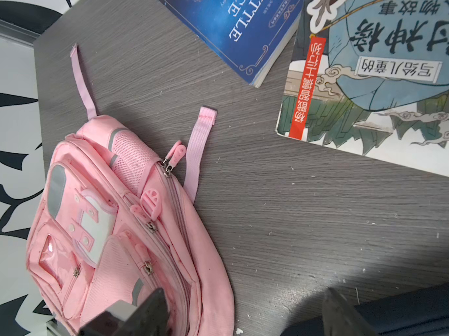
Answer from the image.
- The gripper tips — how far from the picture book located at (428, 60) (cm)? Just the number.
= 20.1
- How far ahead of the fingertips is the bag located at (118, 237), measured along the gripper's pointing direction (cm)? Just the number.
= 16.7
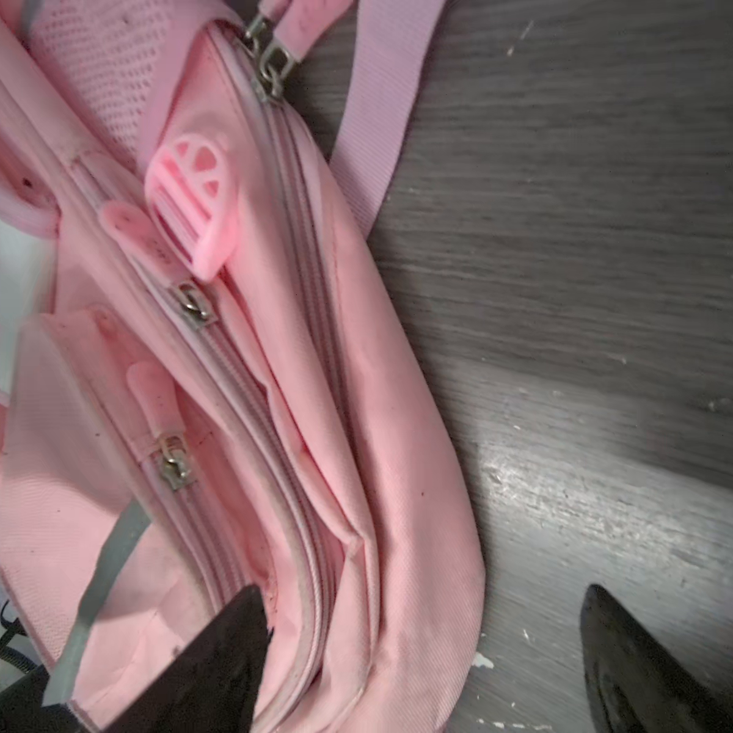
- The gripper tips — how far from the bag located at (151, 405) (cm)? Just the number.
= 10.7
- How far ahead of the fingertips is the pink plastic buckle located at (188, 176), measured along the gripper's pointing direction (cm)? Just the number.
= 7.1
